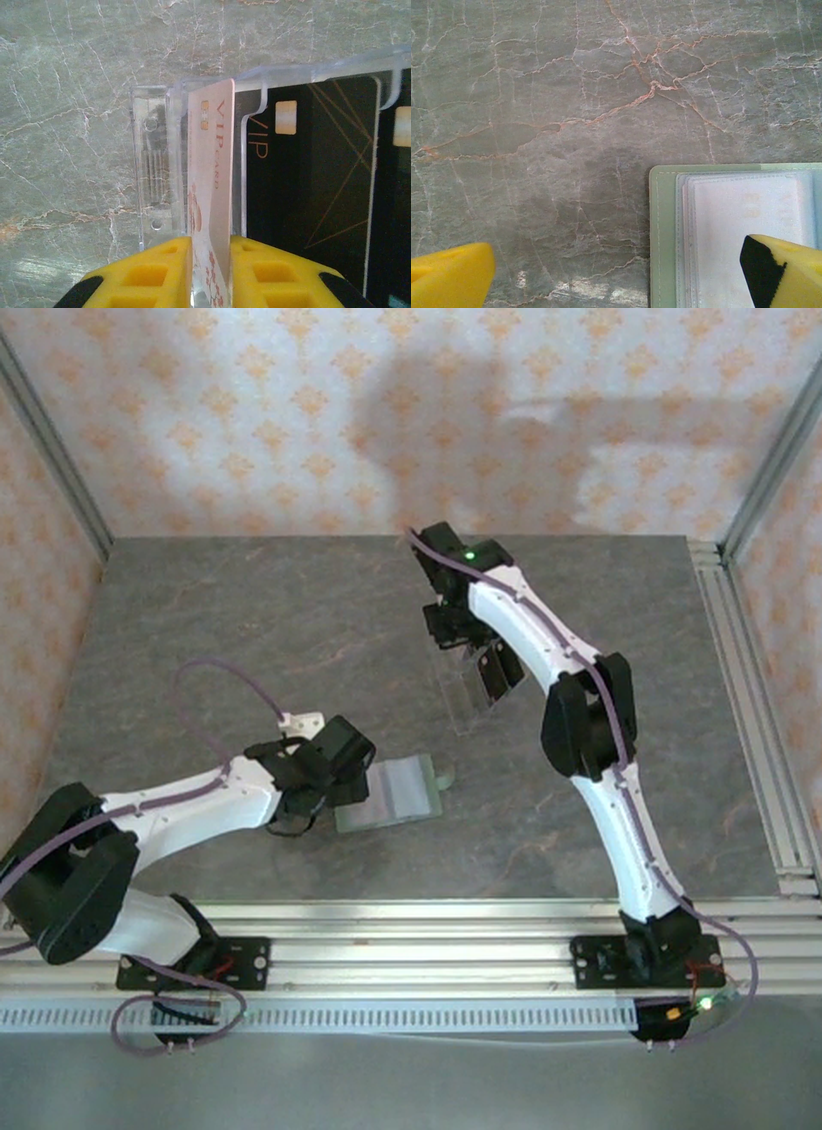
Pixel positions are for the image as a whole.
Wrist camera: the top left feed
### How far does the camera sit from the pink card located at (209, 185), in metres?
approx. 0.091 metres

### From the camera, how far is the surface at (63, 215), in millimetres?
approx. 151 millimetres

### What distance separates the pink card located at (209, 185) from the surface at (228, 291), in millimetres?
approx. 35 millimetres

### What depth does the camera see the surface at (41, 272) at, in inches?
approx. 6.1 inches

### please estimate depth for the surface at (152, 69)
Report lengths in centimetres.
approx. 14.4 centimetres

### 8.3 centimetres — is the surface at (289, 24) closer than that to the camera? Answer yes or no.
no

